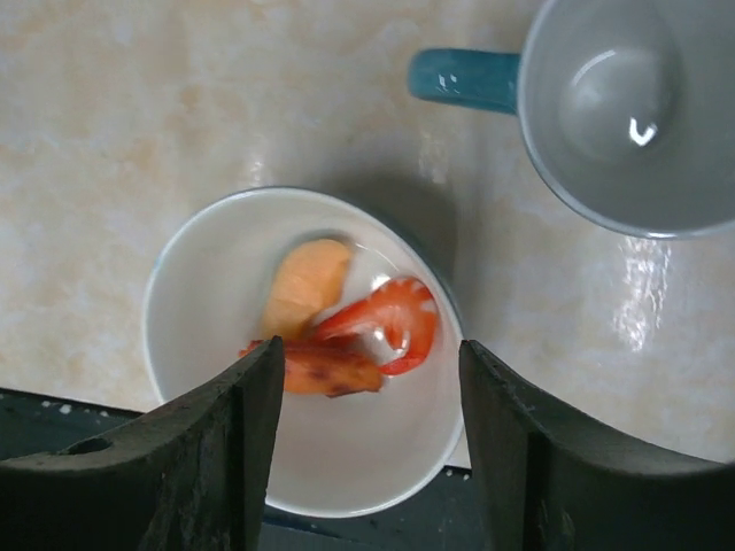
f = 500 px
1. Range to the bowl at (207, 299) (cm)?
Approximately 25.9 centimetres.
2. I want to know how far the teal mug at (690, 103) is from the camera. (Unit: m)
0.194 metres or so.
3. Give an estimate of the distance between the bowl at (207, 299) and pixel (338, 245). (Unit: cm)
Straight line: 7.3 centimetres.
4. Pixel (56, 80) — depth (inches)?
Approximately 12.0 inches.
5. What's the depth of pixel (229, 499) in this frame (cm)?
9.4 centimetres from the camera.
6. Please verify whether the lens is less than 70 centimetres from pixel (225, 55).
yes
